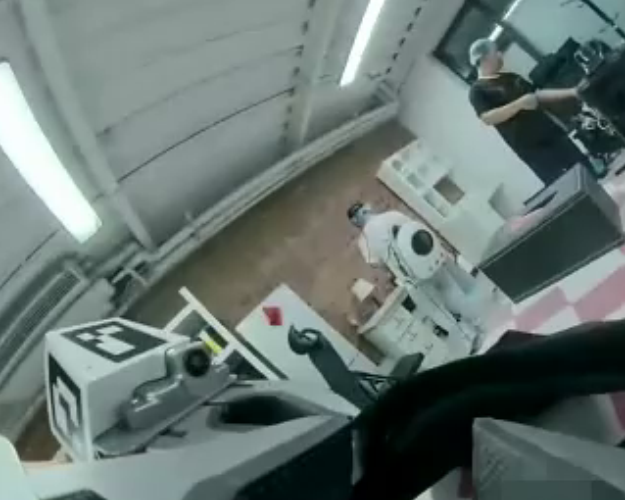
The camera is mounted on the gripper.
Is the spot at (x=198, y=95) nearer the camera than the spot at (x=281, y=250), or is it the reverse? the spot at (x=198, y=95)
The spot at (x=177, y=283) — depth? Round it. 10 ft
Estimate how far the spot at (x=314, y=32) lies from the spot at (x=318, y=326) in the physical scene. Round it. 8 ft
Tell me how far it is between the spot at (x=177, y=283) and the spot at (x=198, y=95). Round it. 6 ft
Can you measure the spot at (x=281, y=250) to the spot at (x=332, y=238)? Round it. 2 ft
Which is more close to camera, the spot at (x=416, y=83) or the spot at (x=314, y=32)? the spot at (x=314, y=32)
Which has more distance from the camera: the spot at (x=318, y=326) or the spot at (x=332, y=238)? the spot at (x=332, y=238)
